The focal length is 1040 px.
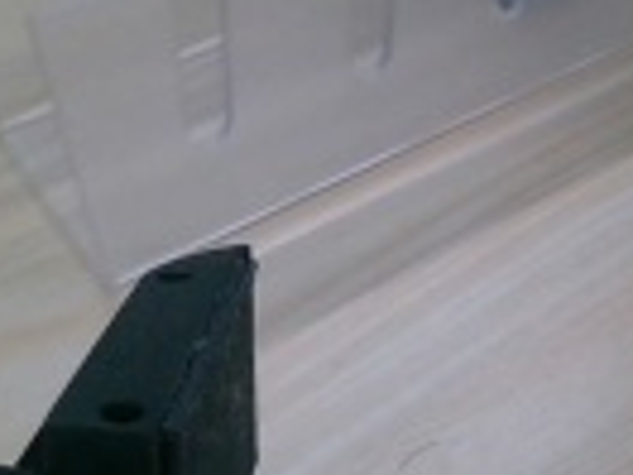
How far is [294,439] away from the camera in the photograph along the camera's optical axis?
0.198 meters

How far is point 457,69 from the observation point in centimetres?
24.2

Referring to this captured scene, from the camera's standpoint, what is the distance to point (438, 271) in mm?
226

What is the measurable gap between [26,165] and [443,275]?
0.335 ft

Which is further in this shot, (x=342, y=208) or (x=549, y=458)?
(x=342, y=208)

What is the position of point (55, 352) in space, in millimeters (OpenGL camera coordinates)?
(-53, -24, -216)

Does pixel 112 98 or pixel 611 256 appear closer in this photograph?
pixel 112 98

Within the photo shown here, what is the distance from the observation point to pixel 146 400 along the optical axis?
0.079 metres

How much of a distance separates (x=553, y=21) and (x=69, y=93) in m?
0.120

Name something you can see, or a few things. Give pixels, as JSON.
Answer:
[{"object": "clear rack", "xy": [405, 26]}]

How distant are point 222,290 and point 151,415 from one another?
0.025 metres

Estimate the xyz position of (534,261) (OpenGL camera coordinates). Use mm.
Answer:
(48, -5, -226)

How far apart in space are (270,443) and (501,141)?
10.0 centimetres

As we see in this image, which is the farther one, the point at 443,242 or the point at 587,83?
the point at 587,83

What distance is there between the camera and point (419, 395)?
0.203 metres

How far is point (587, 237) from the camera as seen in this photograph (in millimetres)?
231

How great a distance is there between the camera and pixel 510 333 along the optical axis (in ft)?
0.697

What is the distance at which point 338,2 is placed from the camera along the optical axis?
8.27 inches
